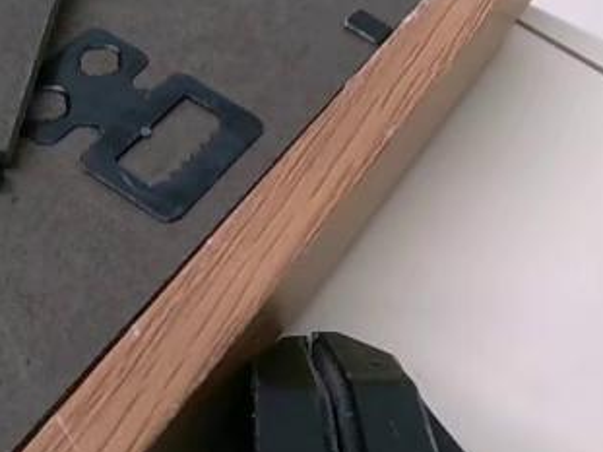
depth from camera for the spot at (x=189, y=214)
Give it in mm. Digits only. 94
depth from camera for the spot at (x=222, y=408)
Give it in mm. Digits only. 86
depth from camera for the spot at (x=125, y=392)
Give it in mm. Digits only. 75
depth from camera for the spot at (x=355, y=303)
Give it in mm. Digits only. 119
